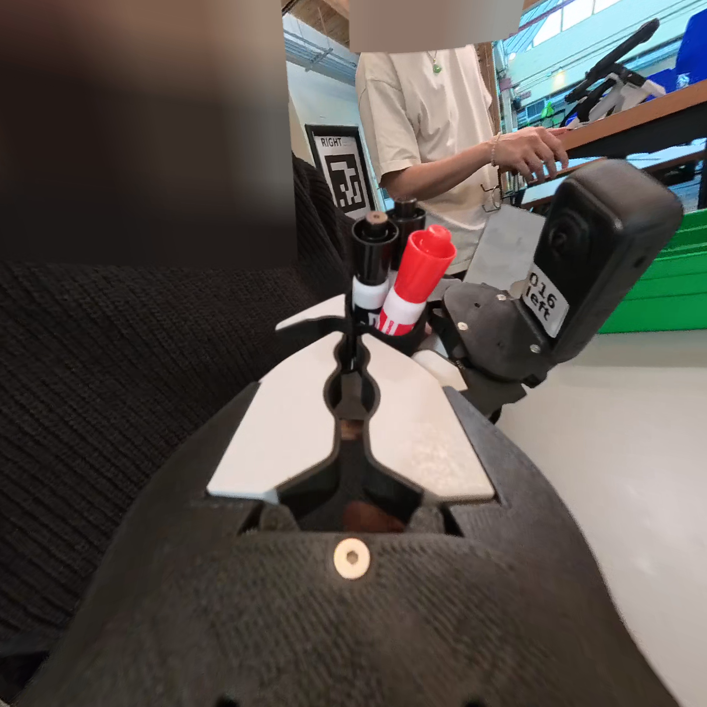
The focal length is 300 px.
### Would you say the point at <489, 489> is behind the point at <528, 143>, depth-wise, from the camera's view?
Options: No | Yes
No

### Is the point at <632, 242> or the point at <607, 520> the nearer one?
Options: the point at <632, 242> | the point at <607, 520>
the point at <632, 242>

### How far is the point at <632, 242> located from the point at <415, 144>?
Options: 81 cm | 57 cm
81 cm

